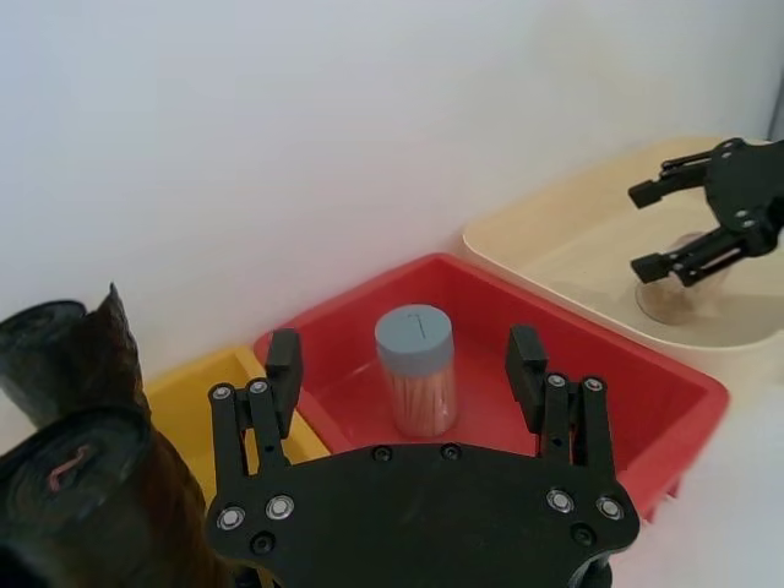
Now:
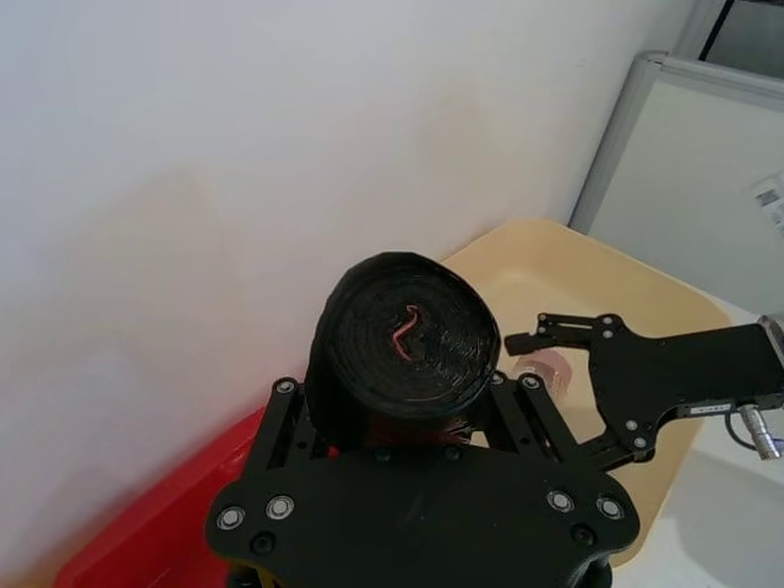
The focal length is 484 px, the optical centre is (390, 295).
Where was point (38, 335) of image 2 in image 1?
[244, 159]
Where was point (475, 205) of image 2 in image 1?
[596, 127]
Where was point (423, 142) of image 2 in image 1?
[520, 54]
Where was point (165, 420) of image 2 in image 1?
[326, 262]
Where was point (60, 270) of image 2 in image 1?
[255, 114]
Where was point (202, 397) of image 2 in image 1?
[352, 251]
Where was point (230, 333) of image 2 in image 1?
[369, 199]
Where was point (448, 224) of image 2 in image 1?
[567, 142]
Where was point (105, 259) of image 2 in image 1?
[280, 112]
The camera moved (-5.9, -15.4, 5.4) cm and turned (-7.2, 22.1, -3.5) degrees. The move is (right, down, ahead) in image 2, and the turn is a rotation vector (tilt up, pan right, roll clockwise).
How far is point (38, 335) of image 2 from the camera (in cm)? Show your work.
In image 1: (244, 159)
Lens distortion: small
Without the rotation = (244, 159) rotated by (7.2, -22.1, 3.5) degrees = (-2, 30)
Disparity in y = 30 - 335 = -305 px
Pixels from centre = 30 - 295 = -265 px
Depth = (focal length × move down - pixels from centre × move ahead) / disparity = (484 × (-15.4) - (-265) × 5.4) / (-305) = (-7453.6 - (-1431)) / (-305) = -6022.6 / (-305) = 19.7 cm
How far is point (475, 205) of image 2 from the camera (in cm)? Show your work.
In image 1: (596, 127)
Lens distortion: small
Without the rotation = (596, 127) rotated by (7.2, -22.1, 3.5) degrees = (414, 80)
Disparity in y = 80 - 205 = -125 px
Pixels from centre = 80 - 295 = -215 px
Depth = (focal length × move down - pixels from centre × move ahead) / disparity = (484 × (-15.4) - (-215) × 5.4) / (-125) = (-7453.6 - (-1161)) / (-125) = -6292.6 / (-125) = 50.3 cm
